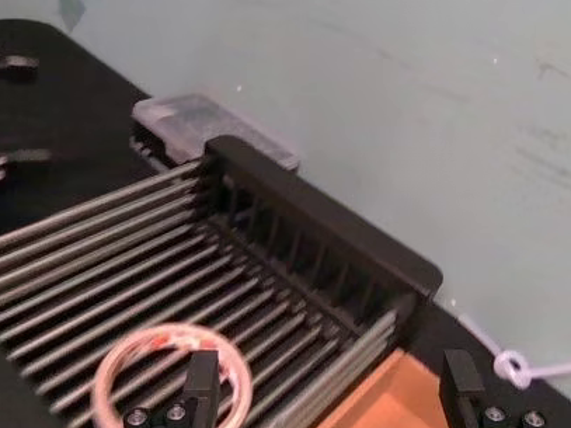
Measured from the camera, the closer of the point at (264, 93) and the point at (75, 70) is the point at (264, 93).
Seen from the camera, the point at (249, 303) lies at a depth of 422 mm.
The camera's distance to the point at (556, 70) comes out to 349 mm.
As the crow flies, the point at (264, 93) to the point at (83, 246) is 248 mm.
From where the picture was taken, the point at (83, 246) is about 394 mm away.
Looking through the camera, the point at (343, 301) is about 418 mm away.
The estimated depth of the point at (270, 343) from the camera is 394 mm.
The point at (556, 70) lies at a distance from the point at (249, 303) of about 270 mm.
